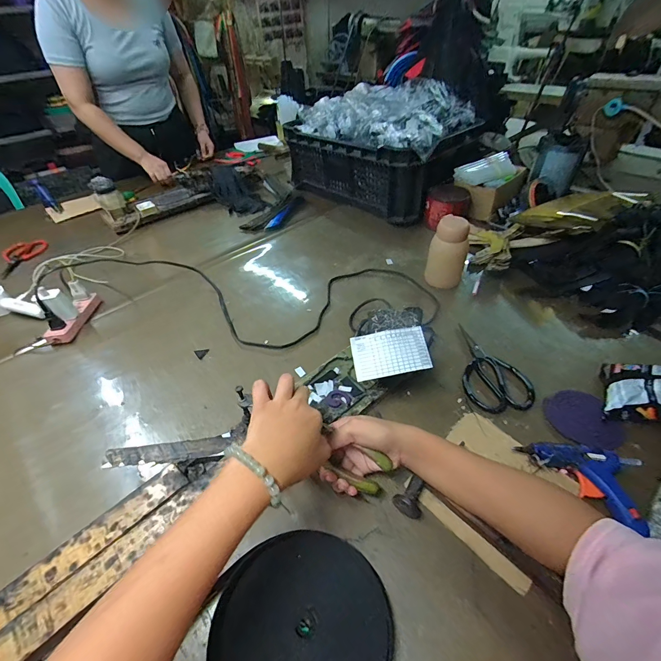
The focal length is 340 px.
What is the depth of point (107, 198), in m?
0.940
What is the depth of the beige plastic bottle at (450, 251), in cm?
67.8
